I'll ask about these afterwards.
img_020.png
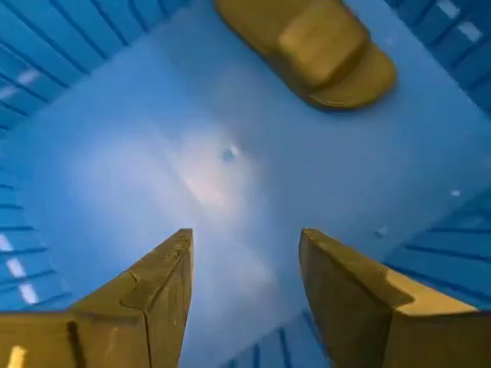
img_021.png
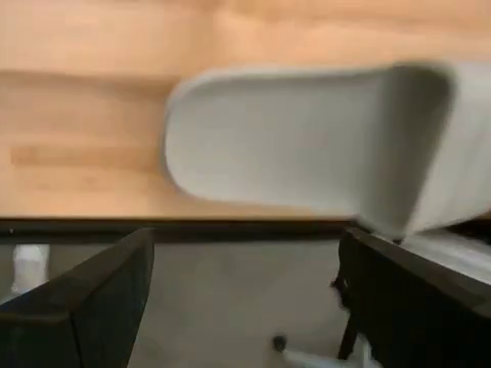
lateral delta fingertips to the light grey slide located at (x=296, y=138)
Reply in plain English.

From here, 4.3 cm right.

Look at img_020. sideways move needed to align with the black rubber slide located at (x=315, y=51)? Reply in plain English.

About 8.7 cm right.

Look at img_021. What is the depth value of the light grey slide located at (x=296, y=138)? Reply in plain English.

That's 22.3 cm.

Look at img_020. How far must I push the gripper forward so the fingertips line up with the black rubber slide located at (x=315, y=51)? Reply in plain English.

25.7 cm forward.

